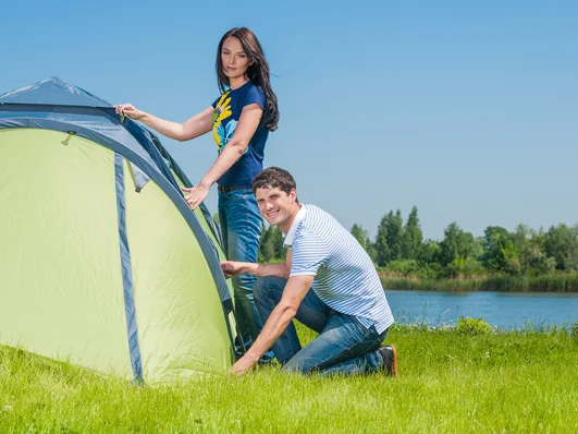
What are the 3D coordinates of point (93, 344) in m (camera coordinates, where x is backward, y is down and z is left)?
(-4.13, 0.72, 1.11)

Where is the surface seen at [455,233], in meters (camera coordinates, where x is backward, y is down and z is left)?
(-47.16, 1.08, -10.64)

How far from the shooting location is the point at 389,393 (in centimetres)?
439

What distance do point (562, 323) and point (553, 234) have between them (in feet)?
114

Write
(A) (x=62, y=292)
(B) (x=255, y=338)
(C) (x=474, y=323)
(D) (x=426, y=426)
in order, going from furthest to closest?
(C) (x=474, y=323)
(B) (x=255, y=338)
(A) (x=62, y=292)
(D) (x=426, y=426)

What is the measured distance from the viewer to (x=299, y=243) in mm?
4459

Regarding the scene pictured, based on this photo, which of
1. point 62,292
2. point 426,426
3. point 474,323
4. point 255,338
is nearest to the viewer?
point 426,426

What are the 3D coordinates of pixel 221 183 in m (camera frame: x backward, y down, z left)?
(-4.95, -0.22, 0.46)

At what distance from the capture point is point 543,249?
4265 centimetres

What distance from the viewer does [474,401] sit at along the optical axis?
422 centimetres

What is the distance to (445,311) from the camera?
9.84m

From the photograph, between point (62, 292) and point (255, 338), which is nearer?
point (62, 292)

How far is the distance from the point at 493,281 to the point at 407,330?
85.2 feet

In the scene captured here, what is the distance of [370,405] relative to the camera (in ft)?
12.9

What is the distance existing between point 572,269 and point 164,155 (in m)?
38.4

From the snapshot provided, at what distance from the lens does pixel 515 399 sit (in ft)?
14.3

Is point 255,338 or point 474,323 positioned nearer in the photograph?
point 255,338

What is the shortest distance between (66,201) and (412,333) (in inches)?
217

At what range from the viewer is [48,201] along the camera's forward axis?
453 cm

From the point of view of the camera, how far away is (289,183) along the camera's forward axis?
14.8 feet

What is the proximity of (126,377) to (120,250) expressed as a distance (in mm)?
794

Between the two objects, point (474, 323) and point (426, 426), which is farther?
point (474, 323)

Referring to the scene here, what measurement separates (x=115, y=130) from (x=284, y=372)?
6.50 ft
